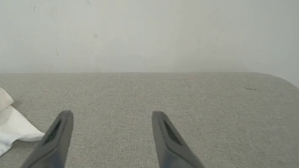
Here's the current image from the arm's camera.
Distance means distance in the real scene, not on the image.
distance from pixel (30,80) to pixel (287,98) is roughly 0.520 metres
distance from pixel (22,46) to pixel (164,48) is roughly 0.416 metres
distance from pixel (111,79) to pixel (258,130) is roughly 0.276 metres
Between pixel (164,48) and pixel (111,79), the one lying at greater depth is pixel (164,48).
